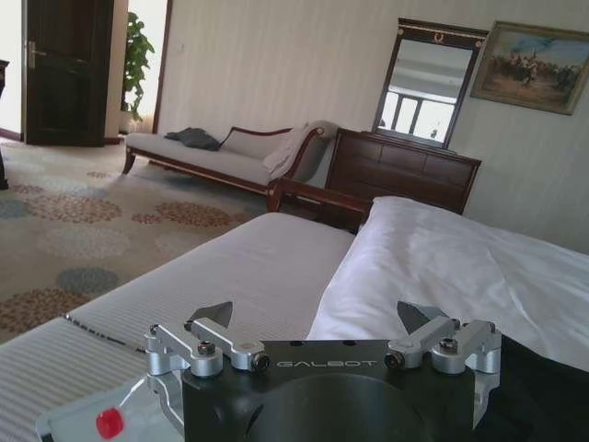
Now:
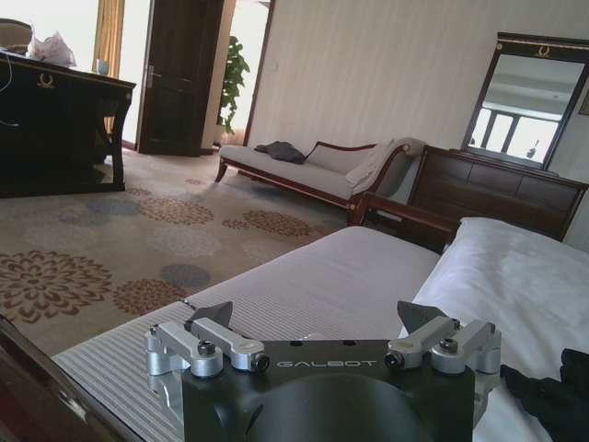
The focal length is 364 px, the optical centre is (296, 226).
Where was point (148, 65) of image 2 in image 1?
[28, 41]
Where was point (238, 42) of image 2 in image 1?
[139, 20]
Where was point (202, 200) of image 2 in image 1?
[107, 194]
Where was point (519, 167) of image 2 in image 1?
[424, 146]
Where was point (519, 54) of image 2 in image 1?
[418, 40]
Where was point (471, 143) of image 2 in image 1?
[381, 125]
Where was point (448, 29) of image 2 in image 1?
[354, 13]
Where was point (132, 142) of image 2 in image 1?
[17, 131]
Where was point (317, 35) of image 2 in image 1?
[224, 14]
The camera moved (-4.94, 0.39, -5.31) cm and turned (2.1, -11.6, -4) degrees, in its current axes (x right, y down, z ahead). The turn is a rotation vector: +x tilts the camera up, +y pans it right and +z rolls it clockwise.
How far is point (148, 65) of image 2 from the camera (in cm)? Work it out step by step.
In image 1: (28, 41)
Lens distortion: small
Corrected for the turn = (28, 41) rotated by (-2.1, 11.6, 4) degrees = (142, 63)
Disparity in x = 142 - 148 = -6 px, too small to triangulate
Estimated depth ≈ 391.8 cm
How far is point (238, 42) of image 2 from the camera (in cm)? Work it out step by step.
In image 1: (139, 20)
Lens distortion: small
Corrected for the turn = (139, 20) rotated by (-2.1, 11.6, 4) degrees = (235, 41)
Disparity in x = 235 - 238 = -3 px, too small to triangulate
Estimated depth ≈ 478.7 cm
